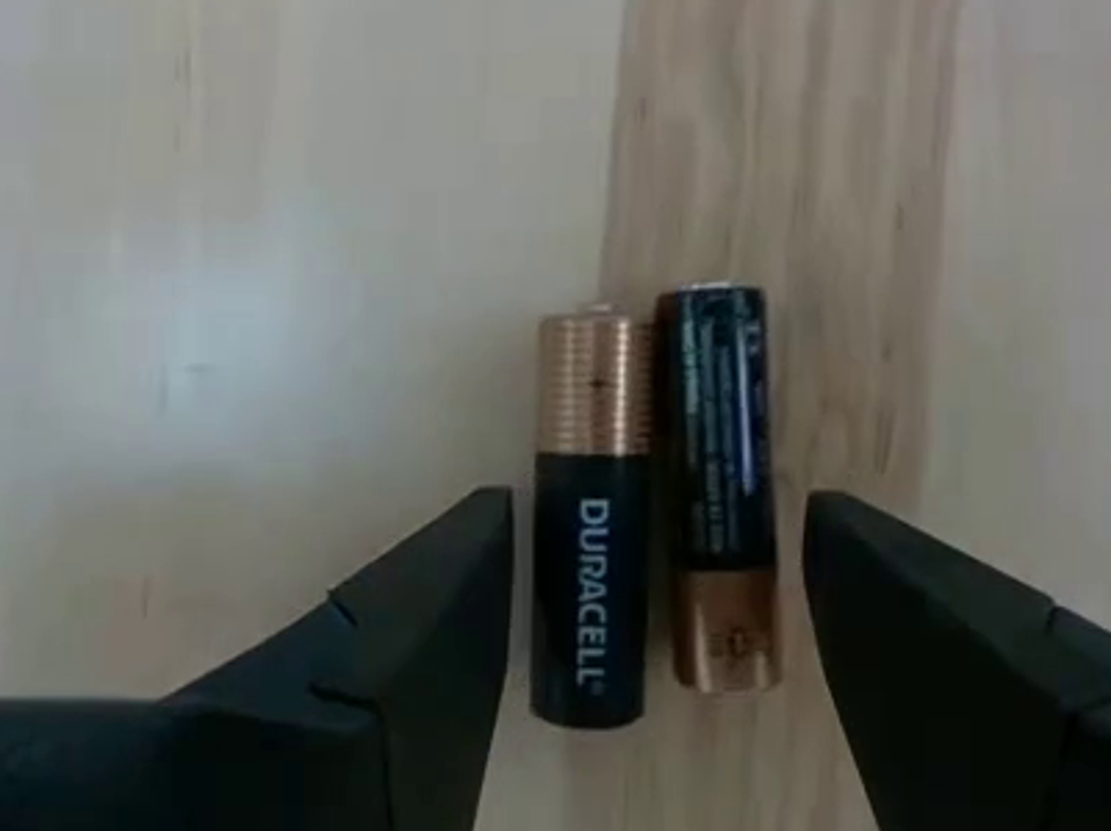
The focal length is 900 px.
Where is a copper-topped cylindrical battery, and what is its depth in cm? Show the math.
Location: (591, 461)
Endpoints: (587, 727), (596, 309)
Size in the image = sqrt((596 - 587)**2 + (727 - 309)**2) = 418 px
Actual size ~ 4.7 cm
Depth = focal length * actual size / size in the image = 900 * 4.7 / 418 = 10.1 cm
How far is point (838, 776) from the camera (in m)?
0.12
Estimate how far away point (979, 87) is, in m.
0.12
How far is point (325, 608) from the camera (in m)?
0.07
